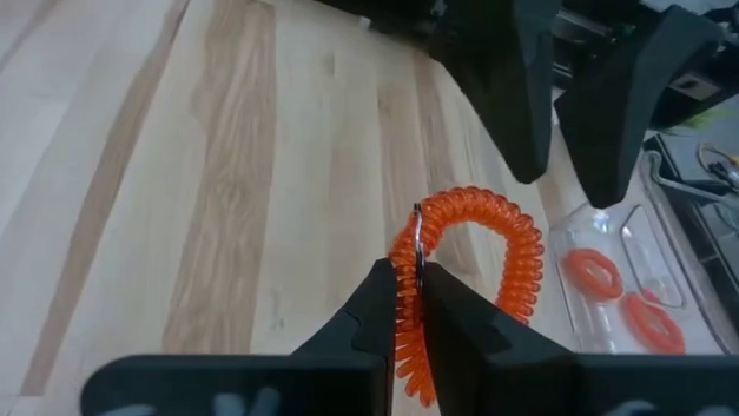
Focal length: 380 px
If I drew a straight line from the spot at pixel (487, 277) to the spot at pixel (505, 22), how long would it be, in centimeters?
22.3

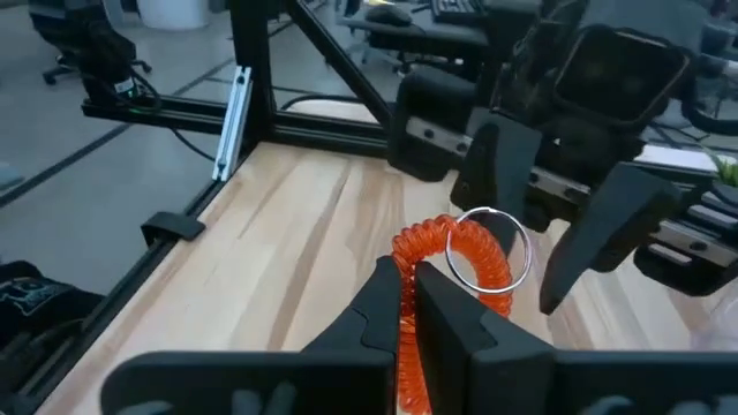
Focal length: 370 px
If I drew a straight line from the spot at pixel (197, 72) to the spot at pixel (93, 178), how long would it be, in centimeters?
154.6

